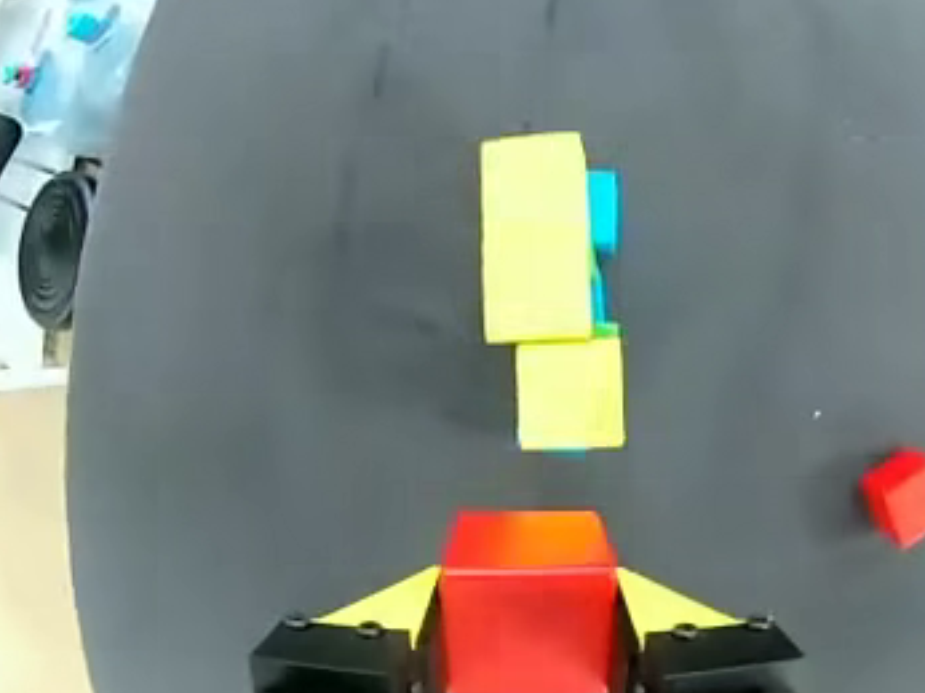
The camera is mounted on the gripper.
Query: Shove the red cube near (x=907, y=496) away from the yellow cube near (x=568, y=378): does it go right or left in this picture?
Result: Right.
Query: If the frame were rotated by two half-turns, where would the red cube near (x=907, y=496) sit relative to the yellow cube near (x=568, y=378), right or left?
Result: Right.
